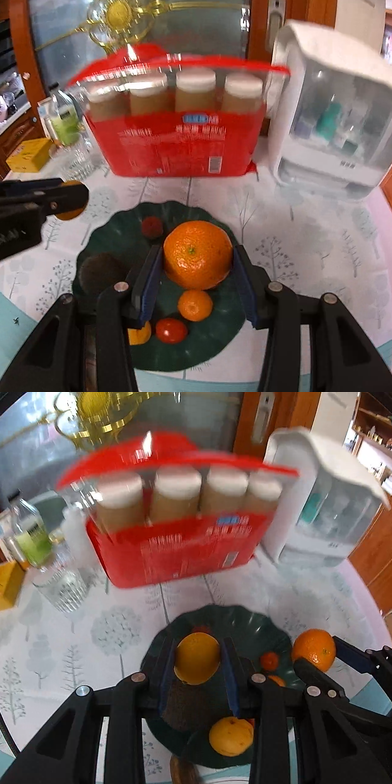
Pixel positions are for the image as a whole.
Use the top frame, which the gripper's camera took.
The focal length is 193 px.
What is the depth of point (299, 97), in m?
0.21
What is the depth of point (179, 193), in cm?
34.1
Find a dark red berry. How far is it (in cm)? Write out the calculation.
Pixel: (152, 227)
Opposite edges: (152, 215), (152, 239)
Span in the image = 239 - 215 = 24 px
Physical span ≈ 3.4 cm
Distance = focal length × physical span / span in the image = 193 × 3.4 / 24 = 27.3 cm
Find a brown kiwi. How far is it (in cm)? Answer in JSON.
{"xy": [101, 271], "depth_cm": 19.2}
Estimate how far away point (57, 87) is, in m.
0.32
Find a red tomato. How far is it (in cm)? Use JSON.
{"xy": [171, 330], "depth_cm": 17.8}
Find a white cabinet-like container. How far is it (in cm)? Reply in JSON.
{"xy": [335, 115], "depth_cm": 22.5}
